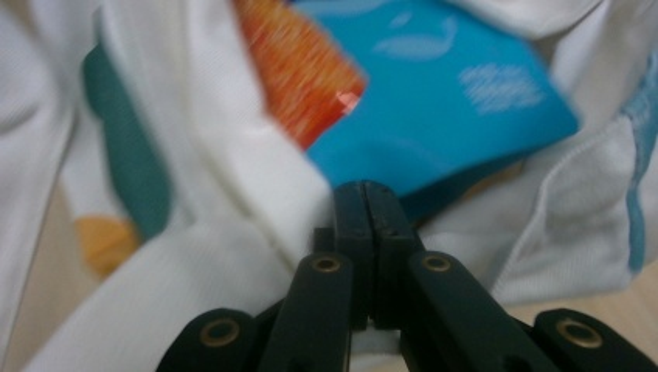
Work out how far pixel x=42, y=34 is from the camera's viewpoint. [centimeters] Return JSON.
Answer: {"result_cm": 20.2}
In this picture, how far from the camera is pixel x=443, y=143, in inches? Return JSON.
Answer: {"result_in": 5.4}
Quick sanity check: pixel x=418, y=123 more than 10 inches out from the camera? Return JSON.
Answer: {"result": false}
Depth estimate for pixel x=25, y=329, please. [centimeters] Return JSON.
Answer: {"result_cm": 16.3}
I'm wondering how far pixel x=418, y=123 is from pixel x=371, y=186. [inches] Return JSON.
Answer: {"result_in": 1.9}
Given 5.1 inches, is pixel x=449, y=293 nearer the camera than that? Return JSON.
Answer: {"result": true}
